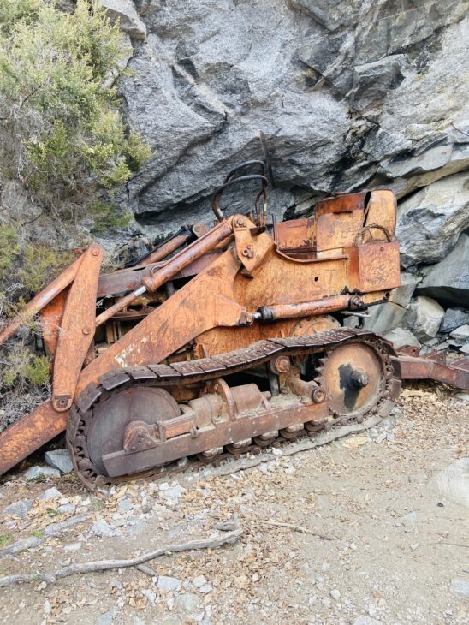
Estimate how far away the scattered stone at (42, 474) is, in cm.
386.3
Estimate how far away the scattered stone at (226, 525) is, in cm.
307.0
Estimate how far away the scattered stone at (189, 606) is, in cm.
249.3
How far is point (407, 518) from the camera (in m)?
3.250
